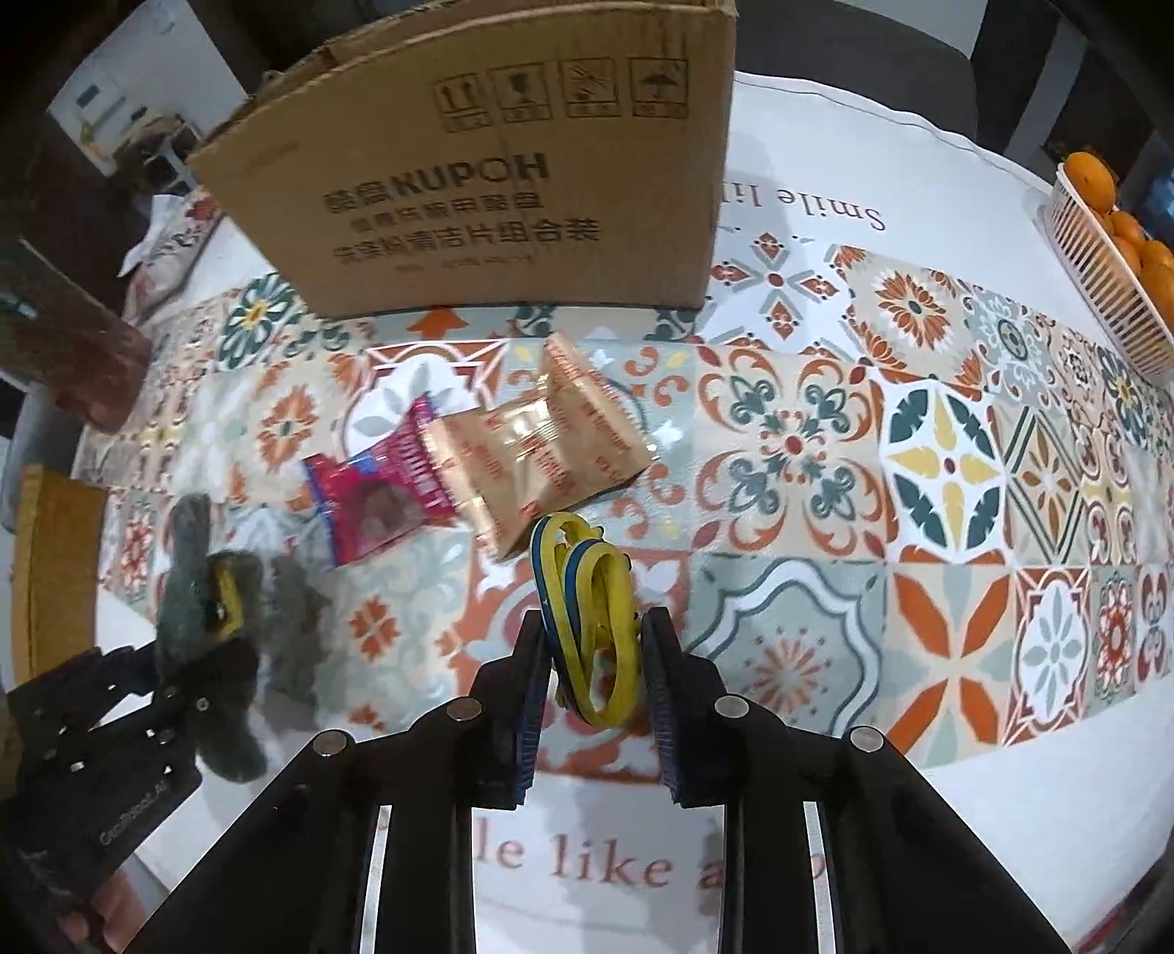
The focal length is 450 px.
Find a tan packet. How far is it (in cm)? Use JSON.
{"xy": [564, 442], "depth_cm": 16.9}
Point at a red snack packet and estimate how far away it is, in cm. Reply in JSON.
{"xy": [373, 498], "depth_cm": 18.2}
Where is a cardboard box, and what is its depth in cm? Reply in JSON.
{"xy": [467, 150], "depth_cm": 12.1}
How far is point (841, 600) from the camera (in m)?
0.171
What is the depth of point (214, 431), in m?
0.236
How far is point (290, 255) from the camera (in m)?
0.170
